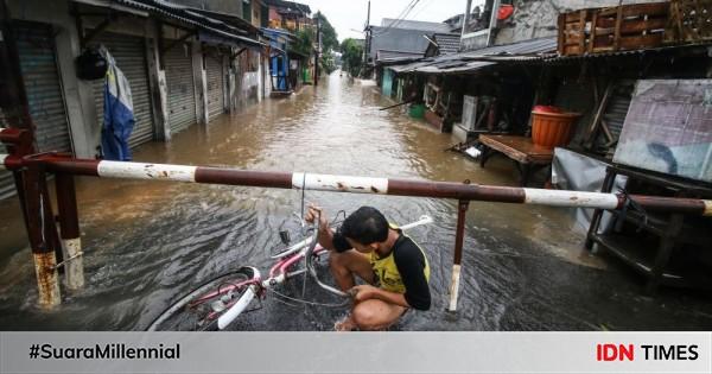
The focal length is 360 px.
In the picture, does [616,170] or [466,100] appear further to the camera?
[466,100]

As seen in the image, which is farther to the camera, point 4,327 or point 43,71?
point 43,71

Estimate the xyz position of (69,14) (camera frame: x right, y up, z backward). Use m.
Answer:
(-4.97, 2.98, -6.23)

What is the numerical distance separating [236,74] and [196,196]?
13275 millimetres

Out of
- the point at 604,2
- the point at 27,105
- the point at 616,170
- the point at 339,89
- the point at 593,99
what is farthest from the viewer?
the point at 339,89

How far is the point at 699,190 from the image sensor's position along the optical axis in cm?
352

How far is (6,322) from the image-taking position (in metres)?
2.93

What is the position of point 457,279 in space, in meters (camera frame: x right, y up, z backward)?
(0.84, -0.76, -2.96)

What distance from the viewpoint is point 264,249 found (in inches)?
178

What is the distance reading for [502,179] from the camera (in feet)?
27.6

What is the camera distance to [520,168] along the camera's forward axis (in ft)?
26.3

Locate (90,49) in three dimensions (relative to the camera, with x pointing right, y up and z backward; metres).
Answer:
(-4.75, 2.47, -6.44)

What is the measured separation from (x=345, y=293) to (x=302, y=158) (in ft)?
20.9

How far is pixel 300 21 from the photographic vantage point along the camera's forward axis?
2035 inches

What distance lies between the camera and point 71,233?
2.79 meters

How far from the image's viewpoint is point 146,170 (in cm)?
248

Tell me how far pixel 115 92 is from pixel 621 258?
8.24 m

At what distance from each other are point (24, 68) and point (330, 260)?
586 centimetres

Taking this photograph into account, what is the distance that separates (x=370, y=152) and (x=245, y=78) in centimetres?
1178

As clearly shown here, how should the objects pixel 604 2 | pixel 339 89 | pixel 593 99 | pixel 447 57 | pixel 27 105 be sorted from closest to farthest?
pixel 27 105, pixel 593 99, pixel 604 2, pixel 447 57, pixel 339 89

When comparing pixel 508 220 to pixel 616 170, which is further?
pixel 508 220

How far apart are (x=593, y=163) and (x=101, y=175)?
6441 mm

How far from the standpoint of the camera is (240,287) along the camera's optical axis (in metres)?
2.90
